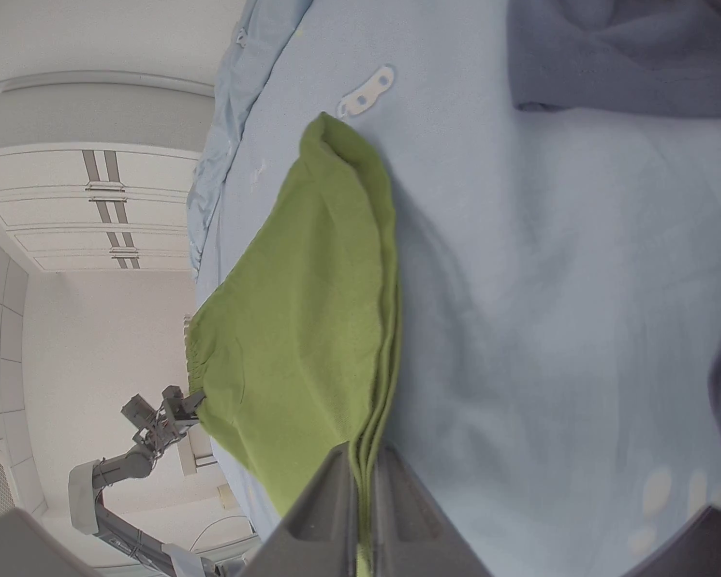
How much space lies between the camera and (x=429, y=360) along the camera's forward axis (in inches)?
4.17

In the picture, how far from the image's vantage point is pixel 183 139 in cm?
100.6

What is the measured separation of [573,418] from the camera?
5.9cm

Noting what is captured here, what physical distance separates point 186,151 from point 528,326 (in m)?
1.49

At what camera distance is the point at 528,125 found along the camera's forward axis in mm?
74

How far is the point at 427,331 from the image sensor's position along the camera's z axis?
10.8cm

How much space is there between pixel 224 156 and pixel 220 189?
0.383 feet

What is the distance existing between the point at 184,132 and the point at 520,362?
1.58 meters

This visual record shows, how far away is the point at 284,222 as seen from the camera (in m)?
0.19

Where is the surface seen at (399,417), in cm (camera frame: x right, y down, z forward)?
(2.0, 6.5, 11.6)

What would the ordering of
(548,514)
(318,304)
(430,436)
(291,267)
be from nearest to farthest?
(548,514) → (430,436) → (318,304) → (291,267)

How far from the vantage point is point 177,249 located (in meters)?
1.82

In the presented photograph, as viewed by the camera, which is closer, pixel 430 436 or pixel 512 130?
pixel 512 130

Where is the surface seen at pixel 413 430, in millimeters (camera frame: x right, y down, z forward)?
(26, 68, 109)

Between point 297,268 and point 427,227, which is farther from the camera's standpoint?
point 297,268

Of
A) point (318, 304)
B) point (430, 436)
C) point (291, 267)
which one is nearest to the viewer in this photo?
point (430, 436)

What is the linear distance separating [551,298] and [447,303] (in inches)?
1.60

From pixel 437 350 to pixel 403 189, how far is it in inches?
3.09

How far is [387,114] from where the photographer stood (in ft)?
0.43

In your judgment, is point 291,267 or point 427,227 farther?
point 291,267

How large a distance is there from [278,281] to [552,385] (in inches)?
7.44

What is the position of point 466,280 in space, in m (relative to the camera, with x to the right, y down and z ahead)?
(0.042, -0.004, 0.095)

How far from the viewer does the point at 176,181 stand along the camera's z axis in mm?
1173
